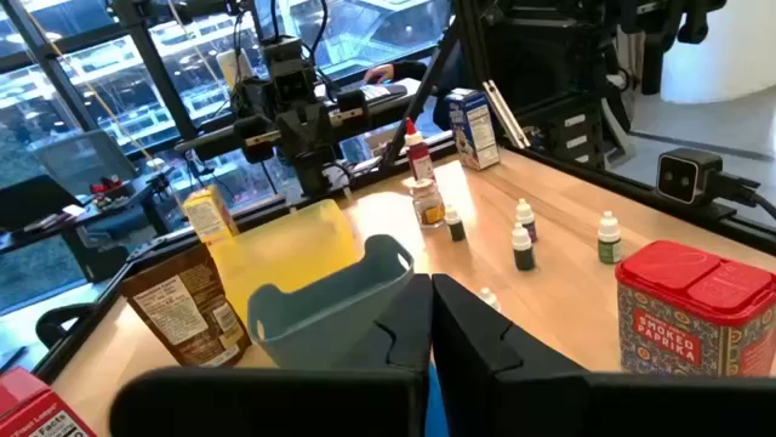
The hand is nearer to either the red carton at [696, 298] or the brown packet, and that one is the red carton.
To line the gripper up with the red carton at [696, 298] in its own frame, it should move 5.6 inches right and 1.9 inches down.
